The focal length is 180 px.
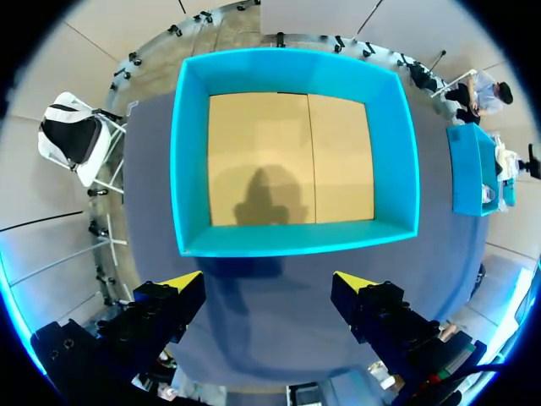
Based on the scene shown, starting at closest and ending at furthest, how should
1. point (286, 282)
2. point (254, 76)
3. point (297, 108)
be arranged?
point (254, 76)
point (297, 108)
point (286, 282)

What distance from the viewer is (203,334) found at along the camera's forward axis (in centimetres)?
38.2

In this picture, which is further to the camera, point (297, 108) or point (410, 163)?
point (297, 108)

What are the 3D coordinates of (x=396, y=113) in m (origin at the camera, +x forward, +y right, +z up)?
(0.233, 0.233, 0.171)

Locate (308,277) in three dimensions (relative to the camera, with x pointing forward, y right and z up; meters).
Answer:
(0.371, 0.087, -0.157)

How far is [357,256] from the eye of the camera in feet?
1.22

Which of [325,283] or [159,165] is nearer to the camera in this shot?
[159,165]

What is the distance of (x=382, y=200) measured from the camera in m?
0.32

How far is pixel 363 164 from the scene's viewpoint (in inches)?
13.54

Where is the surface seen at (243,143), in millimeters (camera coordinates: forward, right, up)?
(332, -49, 125)

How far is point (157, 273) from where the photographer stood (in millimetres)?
358

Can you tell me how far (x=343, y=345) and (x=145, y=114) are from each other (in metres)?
0.86

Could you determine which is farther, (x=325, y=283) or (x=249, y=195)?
(x=325, y=283)

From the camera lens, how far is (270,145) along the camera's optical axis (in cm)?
33.4

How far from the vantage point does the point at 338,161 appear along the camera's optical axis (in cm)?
34.2

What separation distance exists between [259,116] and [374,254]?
1.340 ft

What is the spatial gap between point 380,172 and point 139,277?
0.63 meters

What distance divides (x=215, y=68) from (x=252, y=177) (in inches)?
8.51

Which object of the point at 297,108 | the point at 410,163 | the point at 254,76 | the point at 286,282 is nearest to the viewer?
the point at 410,163

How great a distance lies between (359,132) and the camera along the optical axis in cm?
33.6

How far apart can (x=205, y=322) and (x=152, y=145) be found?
45.6cm

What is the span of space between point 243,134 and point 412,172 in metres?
0.32

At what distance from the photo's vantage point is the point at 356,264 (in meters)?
0.37
